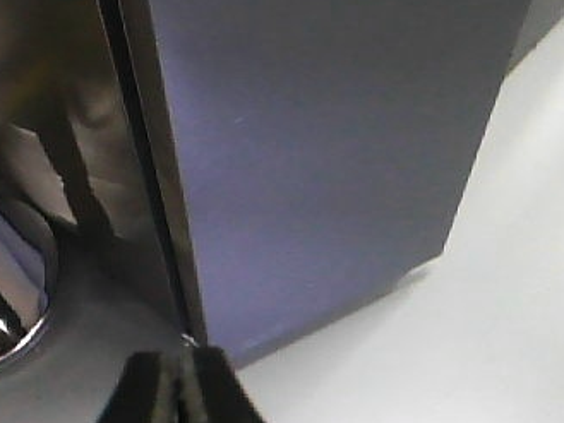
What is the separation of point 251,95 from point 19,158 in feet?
1.661

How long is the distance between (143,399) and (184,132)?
59.4 centimetres

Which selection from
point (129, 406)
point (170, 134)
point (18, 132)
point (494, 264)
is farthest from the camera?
point (494, 264)

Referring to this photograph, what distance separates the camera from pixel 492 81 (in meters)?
0.895

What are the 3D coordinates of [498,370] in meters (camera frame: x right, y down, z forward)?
(0.281, 0.210, 1.180)

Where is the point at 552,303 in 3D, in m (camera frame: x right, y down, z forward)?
(0.364, 0.125, 1.226)

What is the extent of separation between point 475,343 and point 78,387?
0.543 m

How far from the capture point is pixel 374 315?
3.986ft

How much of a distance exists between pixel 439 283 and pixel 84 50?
2.356 ft

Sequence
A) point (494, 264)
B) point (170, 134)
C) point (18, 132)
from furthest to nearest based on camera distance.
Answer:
point (494, 264) → point (18, 132) → point (170, 134)

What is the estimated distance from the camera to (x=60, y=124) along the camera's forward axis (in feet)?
2.839

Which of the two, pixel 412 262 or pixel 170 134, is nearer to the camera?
pixel 170 134

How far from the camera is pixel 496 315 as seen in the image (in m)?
1.217

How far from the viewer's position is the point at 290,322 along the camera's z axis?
45.74 inches

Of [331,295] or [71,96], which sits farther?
[331,295]

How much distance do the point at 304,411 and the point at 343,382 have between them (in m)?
0.067

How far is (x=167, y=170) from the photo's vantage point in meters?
0.747

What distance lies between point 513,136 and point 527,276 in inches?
9.37

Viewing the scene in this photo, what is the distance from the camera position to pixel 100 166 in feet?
2.858

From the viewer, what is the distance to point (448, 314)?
1.218 m

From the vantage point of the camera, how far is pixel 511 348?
1.195 metres

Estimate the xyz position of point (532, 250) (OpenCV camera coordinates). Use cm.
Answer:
(35.0, 5.5, 126.6)
